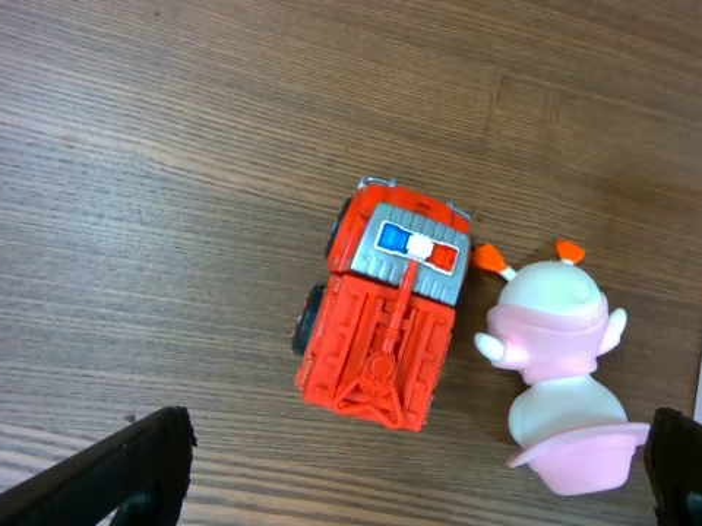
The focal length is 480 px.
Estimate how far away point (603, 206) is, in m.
0.269
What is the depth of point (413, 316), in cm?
17.1
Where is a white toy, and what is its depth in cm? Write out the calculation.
Location: (556, 328)
Edges: (538, 263), (582, 493)
Span in pixels = √((582 - 538)² + (493 - 263)²) = 234 px
Real span ≈ 10.1 cm
Depth = focal length × real span / span in pixels = 480 × 10.1 / 234 = 20.7 cm
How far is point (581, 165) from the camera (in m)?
0.269
